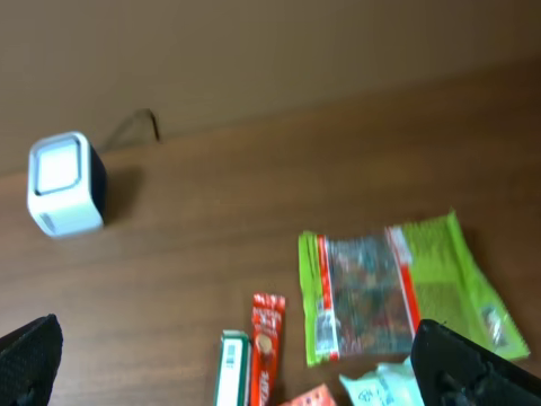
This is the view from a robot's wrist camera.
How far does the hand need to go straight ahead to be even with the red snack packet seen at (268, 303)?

22.7 centimeters.

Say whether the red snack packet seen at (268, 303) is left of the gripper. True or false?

False.

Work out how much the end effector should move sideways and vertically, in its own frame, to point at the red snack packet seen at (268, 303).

Right: 3.1 centimeters / down: 18.0 centimeters.

